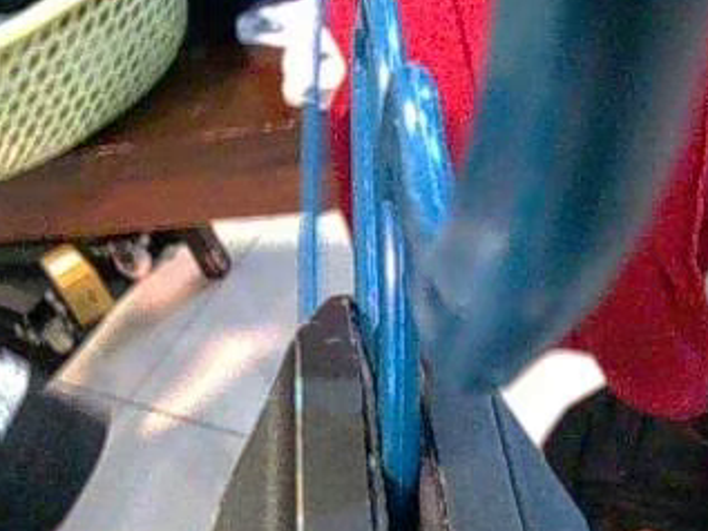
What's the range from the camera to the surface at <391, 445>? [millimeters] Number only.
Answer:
78
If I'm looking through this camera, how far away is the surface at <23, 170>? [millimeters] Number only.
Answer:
508
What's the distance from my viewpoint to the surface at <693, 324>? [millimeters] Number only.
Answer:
395
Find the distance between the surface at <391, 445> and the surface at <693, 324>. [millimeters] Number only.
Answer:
347
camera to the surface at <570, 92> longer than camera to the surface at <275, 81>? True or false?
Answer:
False.
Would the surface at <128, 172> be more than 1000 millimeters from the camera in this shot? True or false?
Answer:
False.
